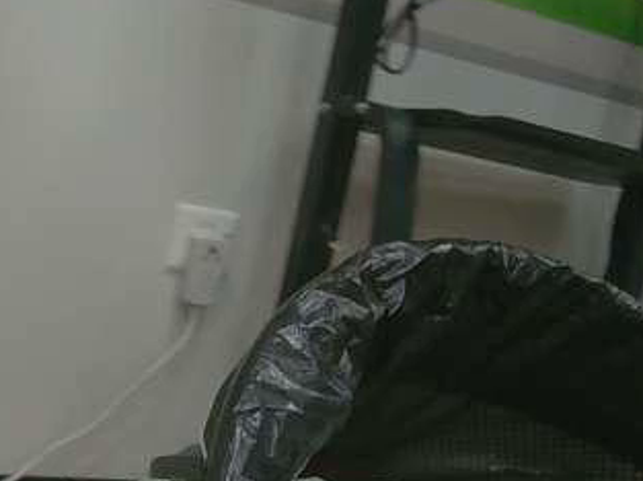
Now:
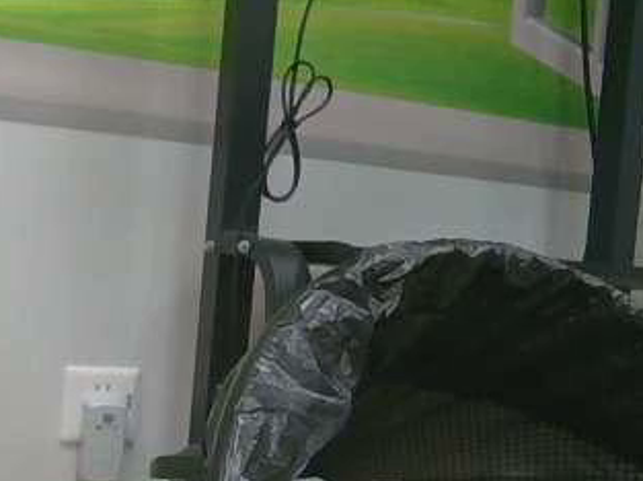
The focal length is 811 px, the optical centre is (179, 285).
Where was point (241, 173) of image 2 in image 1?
[358, 50]
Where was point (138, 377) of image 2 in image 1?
[239, 223]
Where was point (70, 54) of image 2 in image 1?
out of view
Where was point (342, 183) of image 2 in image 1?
[431, 72]
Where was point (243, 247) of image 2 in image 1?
[361, 108]
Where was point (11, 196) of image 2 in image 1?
[149, 47]
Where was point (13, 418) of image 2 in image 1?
[129, 243]
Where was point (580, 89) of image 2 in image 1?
out of view
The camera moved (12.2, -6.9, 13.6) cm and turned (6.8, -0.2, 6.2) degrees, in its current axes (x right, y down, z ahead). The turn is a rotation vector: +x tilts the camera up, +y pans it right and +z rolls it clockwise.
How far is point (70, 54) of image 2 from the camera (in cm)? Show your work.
In image 1: out of view, so can't triangulate
Depth ≈ 86.6 cm
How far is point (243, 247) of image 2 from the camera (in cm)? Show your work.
In image 1: (361, 108)
Lens distortion: small
Corrected for the turn = (361, 108) rotated by (-6.8, 0.2, -6.2) degrees = (346, 188)
Disparity in x = 346 - 243 = 103 px
Pixels from centre = 346 - 179 = 167 px
Depth = (focal length × move right - pixels from centre × move ahead) / disparity = (811 × 12.2 - 167 × 13.6) / 103 = (9894.2 - 2271.2) / 103 = 7623 / 103 = 74.0 cm
